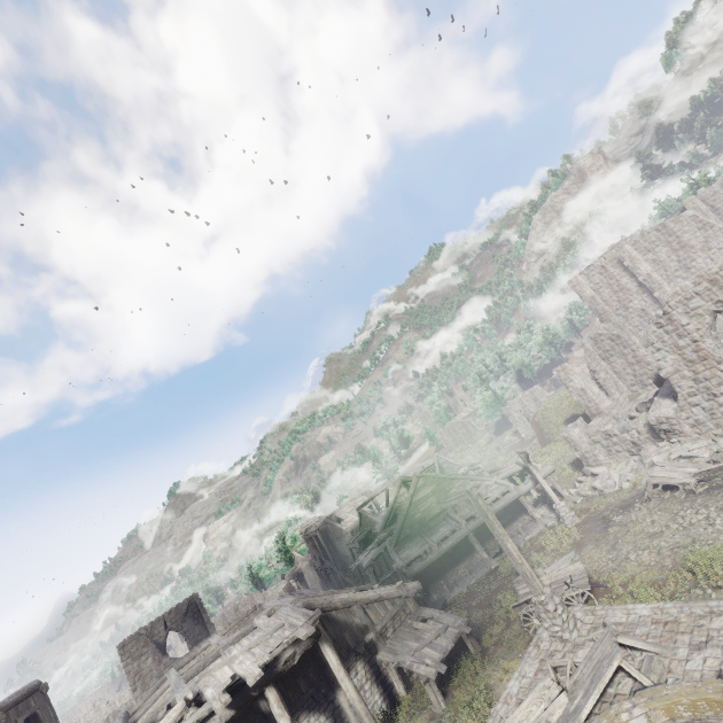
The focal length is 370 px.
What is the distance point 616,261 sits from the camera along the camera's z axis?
36.7 m

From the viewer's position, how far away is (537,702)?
864cm

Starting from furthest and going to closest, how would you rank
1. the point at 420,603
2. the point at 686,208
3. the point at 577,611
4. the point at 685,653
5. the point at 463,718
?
1. the point at 686,208
2. the point at 420,603
3. the point at 463,718
4. the point at 577,611
5. the point at 685,653

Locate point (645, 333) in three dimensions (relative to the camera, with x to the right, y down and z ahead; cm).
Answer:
(1588, -155, 2050)

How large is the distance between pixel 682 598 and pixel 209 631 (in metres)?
32.5

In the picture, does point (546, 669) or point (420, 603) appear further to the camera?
point (420, 603)

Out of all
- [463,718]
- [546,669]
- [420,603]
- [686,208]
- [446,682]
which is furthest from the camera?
[686,208]

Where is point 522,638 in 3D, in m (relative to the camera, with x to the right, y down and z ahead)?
(6.35, 10.90, 14.41)

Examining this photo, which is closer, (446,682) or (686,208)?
(446,682)

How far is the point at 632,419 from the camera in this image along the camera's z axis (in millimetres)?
24560

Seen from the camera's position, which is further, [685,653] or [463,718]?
[463,718]

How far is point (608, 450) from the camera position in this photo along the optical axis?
76.5 feet

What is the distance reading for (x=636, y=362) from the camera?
29420mm

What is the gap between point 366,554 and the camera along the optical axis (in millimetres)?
29515

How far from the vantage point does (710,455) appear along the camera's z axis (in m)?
17.0

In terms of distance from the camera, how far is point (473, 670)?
14.4m

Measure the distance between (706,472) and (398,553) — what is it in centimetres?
1664

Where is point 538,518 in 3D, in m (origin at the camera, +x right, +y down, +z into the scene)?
(11.00, 9.73, 22.73)

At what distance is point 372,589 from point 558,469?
1870 centimetres

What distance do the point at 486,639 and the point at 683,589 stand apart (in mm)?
7759

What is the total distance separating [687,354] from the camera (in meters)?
19.1

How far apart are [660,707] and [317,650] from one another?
1251 centimetres

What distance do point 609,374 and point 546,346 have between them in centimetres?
5269
